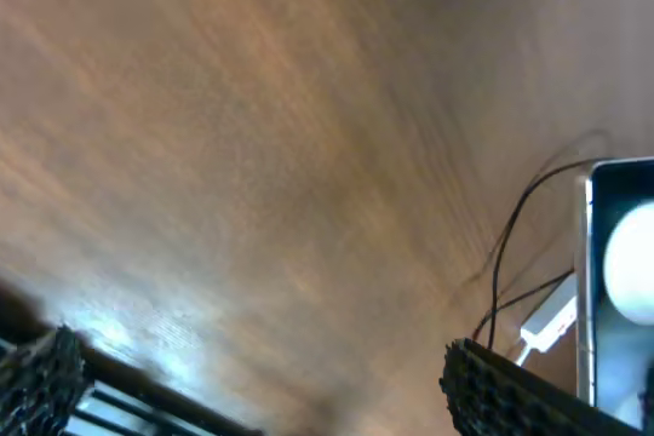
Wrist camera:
How much farther forward along the approach axis is the phone than the fingertips, in cm? Digits only. -> 8.6
How big a vertical shift, in the gripper's frame, aims the gripper at the phone, in cm? -> up 0.2
Do you need to move left to be aligned with the phone? -> No.
